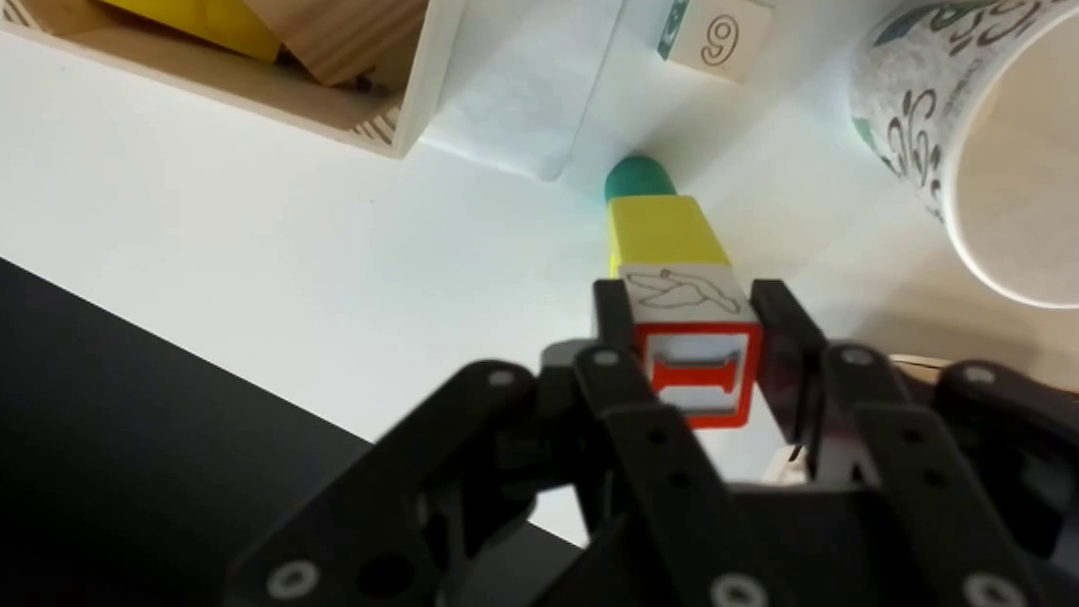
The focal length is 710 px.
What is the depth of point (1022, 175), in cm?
25.6
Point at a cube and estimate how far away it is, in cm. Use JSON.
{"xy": [717, 27], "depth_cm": 25.2}
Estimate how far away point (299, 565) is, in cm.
8.1
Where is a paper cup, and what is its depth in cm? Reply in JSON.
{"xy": [1039, 216], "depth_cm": 23.8}
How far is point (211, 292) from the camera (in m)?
0.328
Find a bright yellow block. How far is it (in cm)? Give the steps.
Pixel: (661, 227)
Edges: (611, 237), (710, 227)
Apparent size = sqrt((710 - 611)^2 + (237 - 227)^2) = 100 px
True size: about 3.0 cm
Distance = focal length * true size / apparent size = 710 * 3.0 / 100 = 21.3 cm
